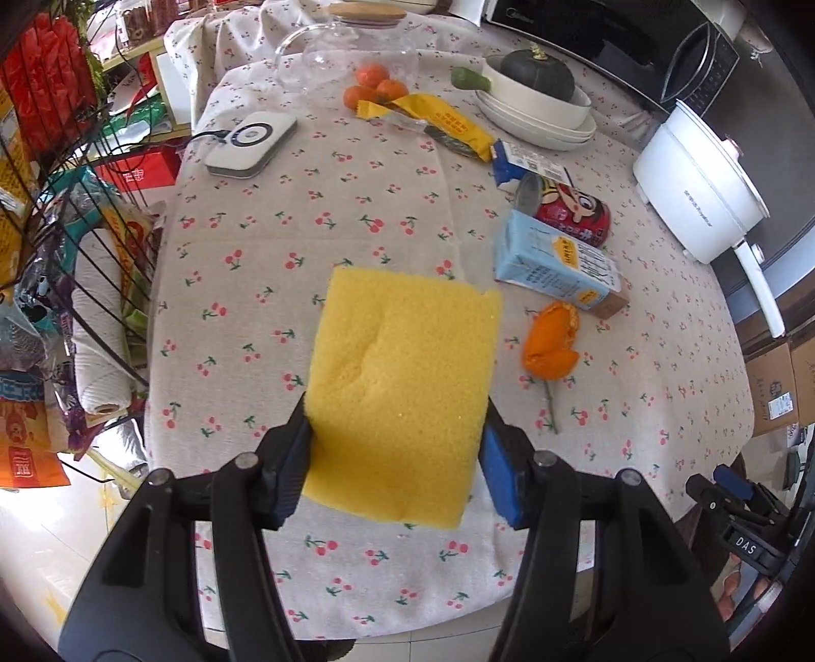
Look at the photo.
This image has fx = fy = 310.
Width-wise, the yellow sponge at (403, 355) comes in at 6 centimetres.
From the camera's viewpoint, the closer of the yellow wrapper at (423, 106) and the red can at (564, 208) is the red can.
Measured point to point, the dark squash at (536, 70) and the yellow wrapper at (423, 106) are 15 centimetres apart.
